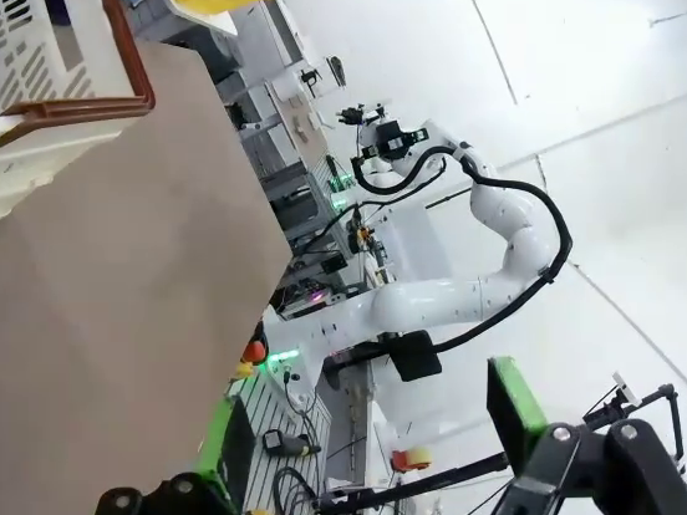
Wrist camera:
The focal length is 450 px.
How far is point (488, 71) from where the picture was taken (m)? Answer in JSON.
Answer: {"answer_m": 4.39}
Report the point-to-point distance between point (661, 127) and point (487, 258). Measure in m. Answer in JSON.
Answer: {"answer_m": 2.66}
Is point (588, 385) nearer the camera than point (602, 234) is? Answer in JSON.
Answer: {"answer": true}
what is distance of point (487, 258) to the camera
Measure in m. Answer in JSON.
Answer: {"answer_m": 4.93}
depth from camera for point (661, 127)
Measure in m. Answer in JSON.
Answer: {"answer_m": 4.12}
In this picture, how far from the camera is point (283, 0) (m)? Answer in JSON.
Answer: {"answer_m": 4.57}
